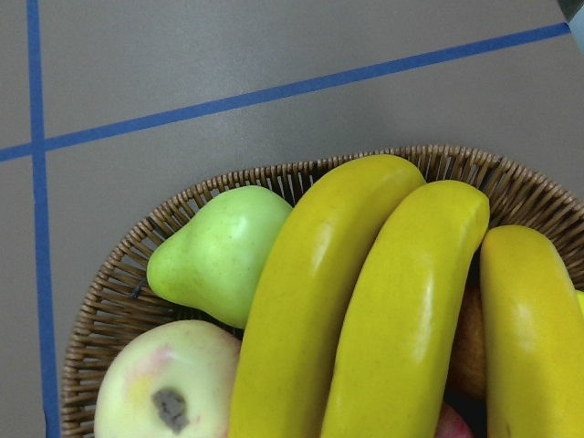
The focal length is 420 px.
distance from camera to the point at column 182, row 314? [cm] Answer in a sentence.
The camera is 25.4 centimetres from the point at column 182, row 314.
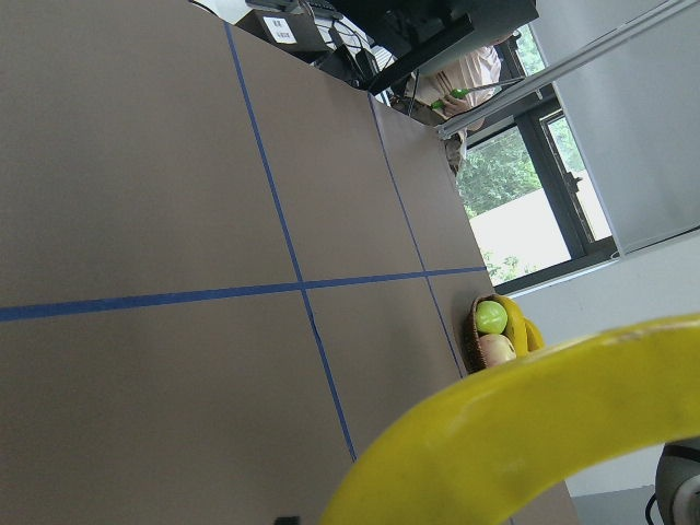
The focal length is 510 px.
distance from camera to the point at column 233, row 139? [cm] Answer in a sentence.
The camera is 64.6 centimetres from the point at column 233, row 139.
